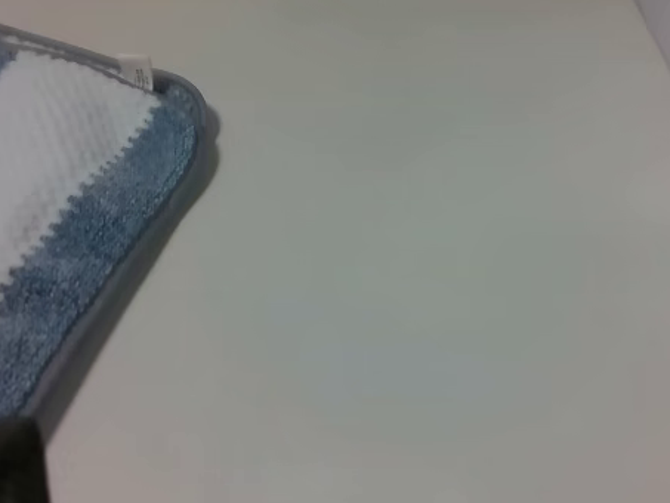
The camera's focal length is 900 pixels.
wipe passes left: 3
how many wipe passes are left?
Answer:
There are 3 wipe passes left.
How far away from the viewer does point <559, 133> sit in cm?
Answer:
Depth: 55.6 centimeters.
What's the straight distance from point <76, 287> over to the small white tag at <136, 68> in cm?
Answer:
Approximately 14.2 centimeters.
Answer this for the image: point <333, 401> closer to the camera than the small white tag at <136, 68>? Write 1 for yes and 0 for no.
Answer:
1
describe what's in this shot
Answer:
A blue and white fabric item with grey edging and a small tag lies at the left of a mostly bare, pale surface.
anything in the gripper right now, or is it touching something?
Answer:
I can't see the gripper holding anything, though its contact with things at the edge of the view isn't clear.
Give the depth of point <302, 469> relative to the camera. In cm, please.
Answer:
Around 39.1 centimeters.
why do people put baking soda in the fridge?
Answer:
It helps absorb unpleasant odors.
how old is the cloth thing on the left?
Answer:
Can't tell from a photo.
